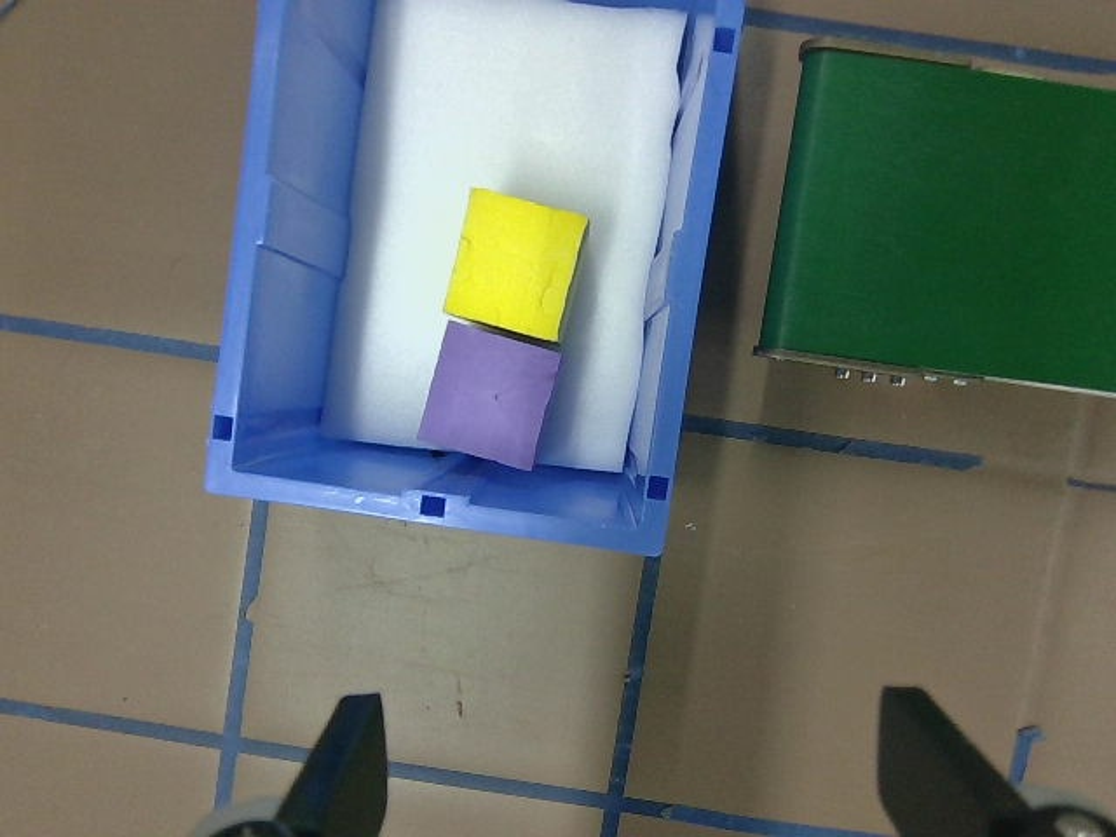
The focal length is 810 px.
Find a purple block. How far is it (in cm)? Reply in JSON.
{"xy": [494, 379], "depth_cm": 39.4}
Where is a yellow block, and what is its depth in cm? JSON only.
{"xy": [517, 253], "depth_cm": 39.3}
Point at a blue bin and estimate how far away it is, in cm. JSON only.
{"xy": [269, 449], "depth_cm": 38.6}
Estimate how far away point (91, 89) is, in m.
0.482
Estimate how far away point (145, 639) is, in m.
0.499
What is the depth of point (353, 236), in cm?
45.0
